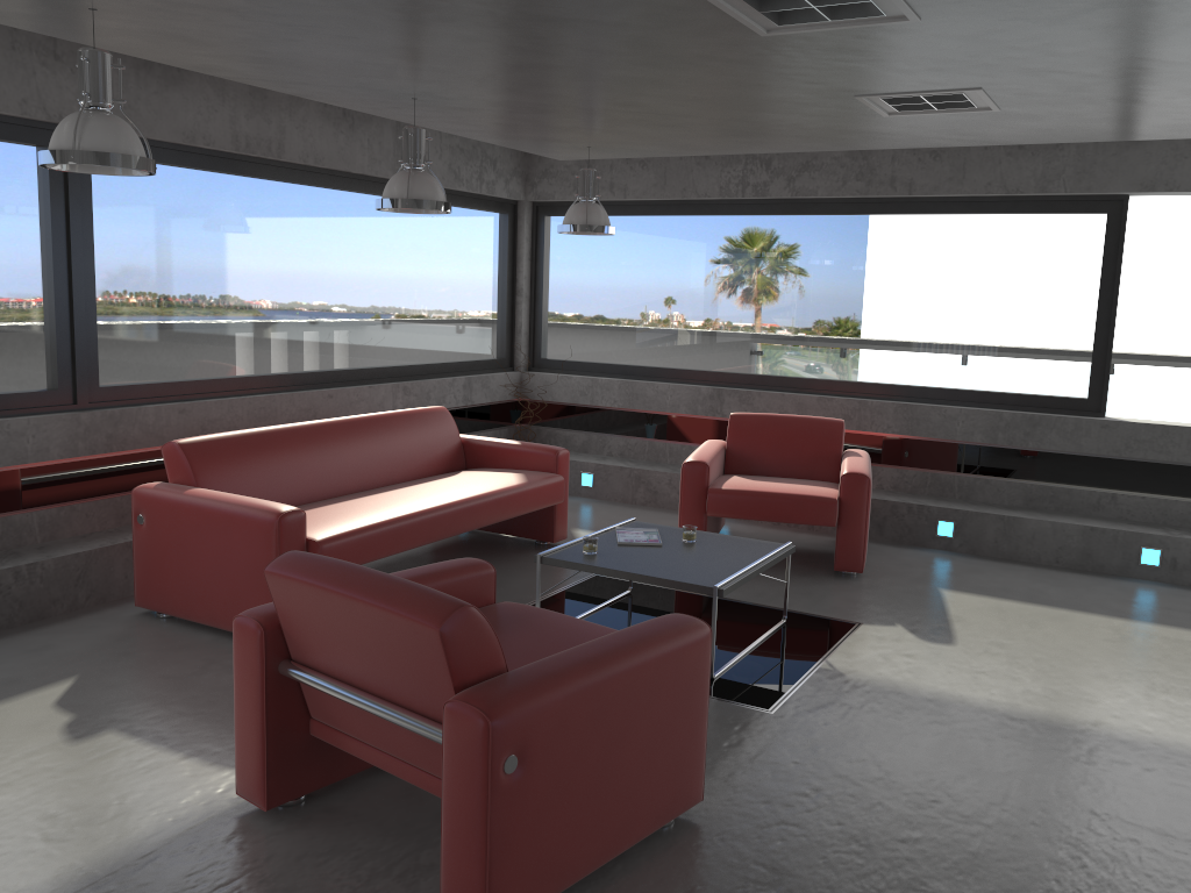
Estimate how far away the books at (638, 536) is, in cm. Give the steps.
Edge pixels: (616, 536), (660, 536)
Physical span ≈ 23.6 cm
Span in the image = 660 - 616 = 44 px
Focal length ≈ 1030 px
Distance = focal length × physical span / span in the image = 1030 × 23.6 / 44 = 552.5 cm
